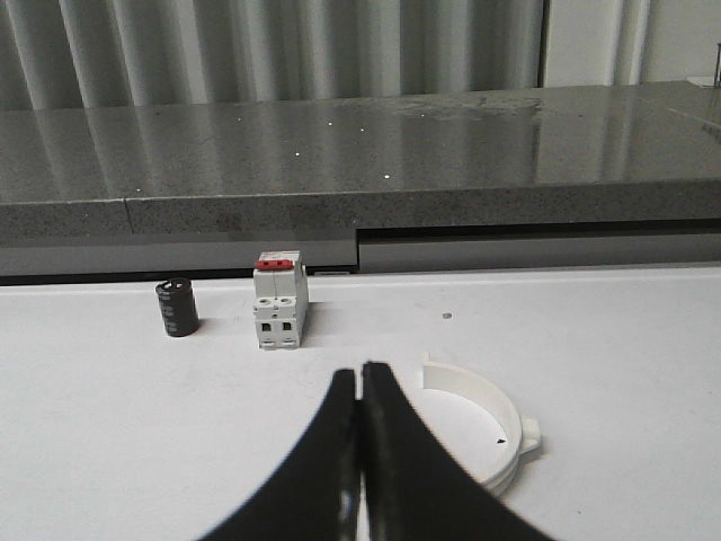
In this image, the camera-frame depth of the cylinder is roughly 486 mm.
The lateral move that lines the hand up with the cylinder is 163 mm left.
